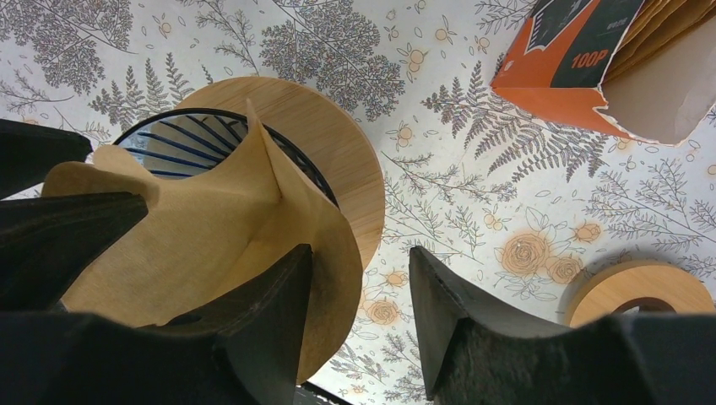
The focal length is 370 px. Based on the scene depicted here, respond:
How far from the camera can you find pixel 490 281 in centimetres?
33.7

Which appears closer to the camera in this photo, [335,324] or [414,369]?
[335,324]

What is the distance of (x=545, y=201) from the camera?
1.025ft

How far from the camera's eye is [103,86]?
30.8cm

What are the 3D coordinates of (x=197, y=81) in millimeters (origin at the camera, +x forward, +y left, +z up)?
(302, 137, 104)

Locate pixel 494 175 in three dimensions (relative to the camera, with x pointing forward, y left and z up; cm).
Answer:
(30.9, -11.3, 2.6)

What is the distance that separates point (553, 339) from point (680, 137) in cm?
18.6

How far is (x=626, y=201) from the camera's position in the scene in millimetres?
308

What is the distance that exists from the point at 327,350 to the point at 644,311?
0.316 meters

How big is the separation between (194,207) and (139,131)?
37mm

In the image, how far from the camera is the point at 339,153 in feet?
0.547

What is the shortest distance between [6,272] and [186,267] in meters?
0.060

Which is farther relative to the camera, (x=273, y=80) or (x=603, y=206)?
(x=603, y=206)

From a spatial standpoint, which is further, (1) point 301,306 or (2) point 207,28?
(2) point 207,28

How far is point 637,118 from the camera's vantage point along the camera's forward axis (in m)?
0.192

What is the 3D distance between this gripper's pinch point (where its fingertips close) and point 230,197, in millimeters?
58

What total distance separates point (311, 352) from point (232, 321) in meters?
0.073

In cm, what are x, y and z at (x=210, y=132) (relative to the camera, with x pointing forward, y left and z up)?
(12.7, 5.2, 2.6)

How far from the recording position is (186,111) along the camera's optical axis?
11.7 centimetres

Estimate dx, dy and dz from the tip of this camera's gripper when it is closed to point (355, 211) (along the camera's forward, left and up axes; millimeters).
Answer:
(25, 2, 16)

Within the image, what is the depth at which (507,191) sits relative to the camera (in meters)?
0.312

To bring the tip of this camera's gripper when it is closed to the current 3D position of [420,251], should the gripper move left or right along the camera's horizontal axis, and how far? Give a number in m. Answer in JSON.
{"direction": "right", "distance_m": 0.022}

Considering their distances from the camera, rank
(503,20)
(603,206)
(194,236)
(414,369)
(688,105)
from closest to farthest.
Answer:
(194,236), (688,105), (503,20), (603,206), (414,369)

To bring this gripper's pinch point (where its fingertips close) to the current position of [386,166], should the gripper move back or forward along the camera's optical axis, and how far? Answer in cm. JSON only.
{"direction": "forward", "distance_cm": 16.4}

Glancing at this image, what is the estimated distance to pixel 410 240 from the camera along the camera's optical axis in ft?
1.084

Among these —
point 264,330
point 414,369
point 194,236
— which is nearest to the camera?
point 264,330

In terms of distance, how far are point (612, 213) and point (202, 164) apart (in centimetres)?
32.6
